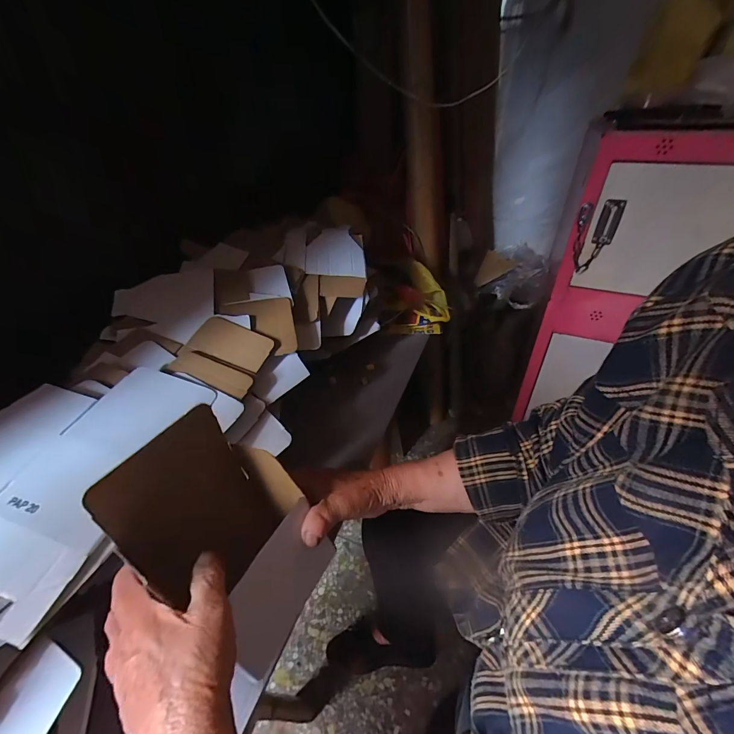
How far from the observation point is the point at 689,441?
173mm

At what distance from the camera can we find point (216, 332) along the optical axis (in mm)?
490

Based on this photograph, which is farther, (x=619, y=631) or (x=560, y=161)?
(x=560, y=161)

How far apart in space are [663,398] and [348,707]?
2.814 feet

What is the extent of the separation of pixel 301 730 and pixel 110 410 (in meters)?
0.72

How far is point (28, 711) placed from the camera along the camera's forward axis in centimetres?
25.5

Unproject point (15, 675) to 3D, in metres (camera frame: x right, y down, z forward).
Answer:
(-0.273, 0.240, 0.270)

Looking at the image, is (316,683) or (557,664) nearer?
(557,664)

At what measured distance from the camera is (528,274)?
3.679 ft

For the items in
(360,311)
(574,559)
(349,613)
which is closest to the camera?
(574,559)

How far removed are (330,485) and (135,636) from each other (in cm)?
17.6

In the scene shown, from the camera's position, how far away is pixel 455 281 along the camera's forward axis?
45.89 inches

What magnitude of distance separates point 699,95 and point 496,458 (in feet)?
3.01

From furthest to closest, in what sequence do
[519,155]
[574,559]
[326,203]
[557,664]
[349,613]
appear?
[519,155], [326,203], [349,613], [574,559], [557,664]

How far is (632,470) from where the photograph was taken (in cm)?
18.2

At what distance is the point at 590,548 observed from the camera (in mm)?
197

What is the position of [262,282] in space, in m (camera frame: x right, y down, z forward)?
(-0.170, -0.137, 0.564)

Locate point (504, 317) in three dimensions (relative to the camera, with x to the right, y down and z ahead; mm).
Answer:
(462, -166, 1169)

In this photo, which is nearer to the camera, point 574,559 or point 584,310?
point 574,559

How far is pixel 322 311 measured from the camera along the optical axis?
0.58 m

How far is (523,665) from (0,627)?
37.2 cm

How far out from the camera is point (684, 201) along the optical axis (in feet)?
2.23

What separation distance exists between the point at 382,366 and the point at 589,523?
48.3cm
